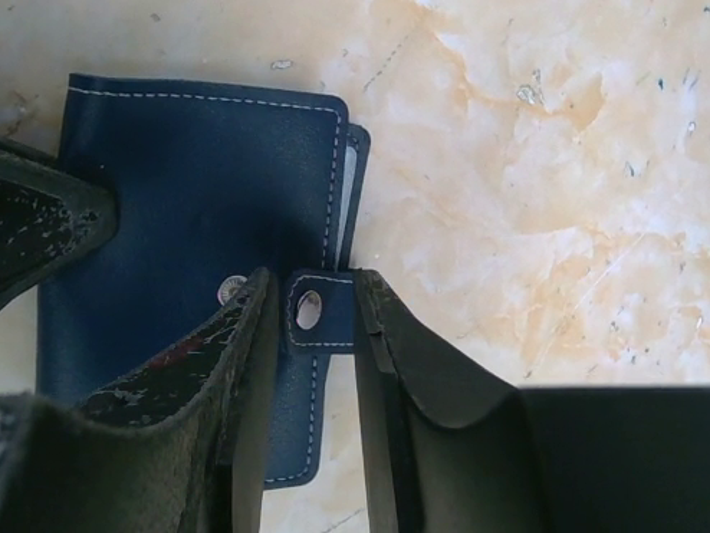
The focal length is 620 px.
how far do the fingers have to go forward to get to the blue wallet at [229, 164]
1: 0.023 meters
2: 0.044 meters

1

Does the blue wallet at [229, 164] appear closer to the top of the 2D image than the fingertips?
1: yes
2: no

1

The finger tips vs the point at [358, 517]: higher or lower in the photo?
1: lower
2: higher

2

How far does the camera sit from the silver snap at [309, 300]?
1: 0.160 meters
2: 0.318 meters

1

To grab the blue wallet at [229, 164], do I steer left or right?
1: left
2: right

1

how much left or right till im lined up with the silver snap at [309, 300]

left 0.002 meters

